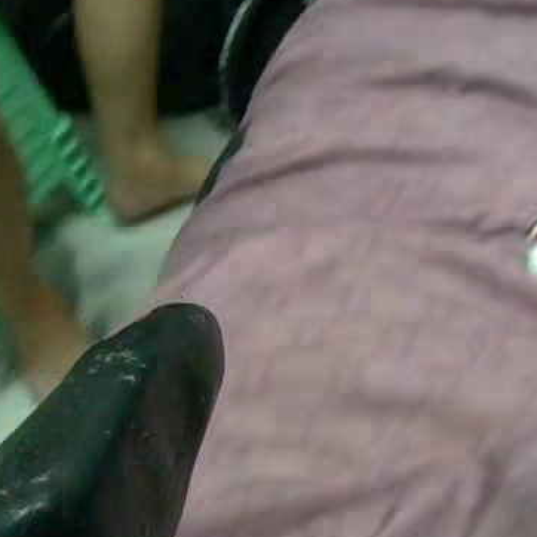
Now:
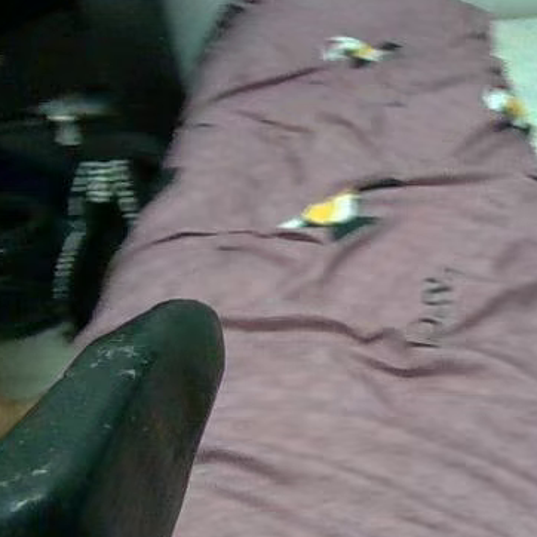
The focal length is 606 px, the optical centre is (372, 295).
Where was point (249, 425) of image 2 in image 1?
[522, 67]
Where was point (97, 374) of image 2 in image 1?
on the gripper
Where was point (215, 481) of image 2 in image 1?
[491, 102]
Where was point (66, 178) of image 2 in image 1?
out of view
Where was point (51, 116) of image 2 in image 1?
out of view
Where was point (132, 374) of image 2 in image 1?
on the gripper
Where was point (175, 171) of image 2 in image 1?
out of view
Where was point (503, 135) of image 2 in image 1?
out of view
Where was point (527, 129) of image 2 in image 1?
out of view
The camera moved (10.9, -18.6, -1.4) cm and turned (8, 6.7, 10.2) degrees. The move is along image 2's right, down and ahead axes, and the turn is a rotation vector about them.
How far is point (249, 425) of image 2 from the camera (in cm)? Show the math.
In image 1: (522, 67)
Lens distortion: small
With the camera's turn undone = (522, 67) rotated by (-8, -6.7, -10.2) degrees = (412, 147)
Disparity in y = 147 - 425 = -278 px
Pixels from centre = 147 - 295 = -148 px
Depth = (focal length * move down - pixels from centre * move ahead) / disparity = (606 * (-18.6) - (-148) * (-1.4)) / (-278) = (-11271.6 - 207.2) / (-278) = -11478.8 / (-278) = 41.3 cm
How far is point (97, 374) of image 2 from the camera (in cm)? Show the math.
In image 1: it moves with the camera, so can't triangulate
Depth by eye: about 6.9 cm
